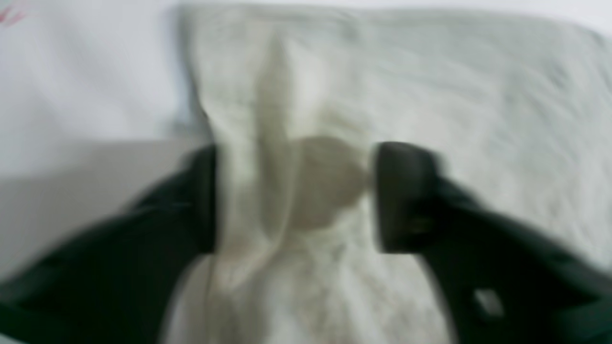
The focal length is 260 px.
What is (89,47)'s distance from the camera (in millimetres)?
104

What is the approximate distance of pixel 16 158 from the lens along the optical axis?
0.099 metres

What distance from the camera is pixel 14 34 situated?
98 millimetres

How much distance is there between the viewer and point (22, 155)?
3.91 inches

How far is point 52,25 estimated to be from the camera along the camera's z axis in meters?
0.100

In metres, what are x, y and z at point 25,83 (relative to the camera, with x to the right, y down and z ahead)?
(-0.111, -0.035, 0.099)

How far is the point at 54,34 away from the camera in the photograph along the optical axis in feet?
0.329

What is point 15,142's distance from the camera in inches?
3.88

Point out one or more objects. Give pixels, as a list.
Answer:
- cloth (430, 71)

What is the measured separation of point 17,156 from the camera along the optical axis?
0.325 ft

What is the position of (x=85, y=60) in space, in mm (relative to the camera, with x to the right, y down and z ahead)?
(-91, -46, 103)
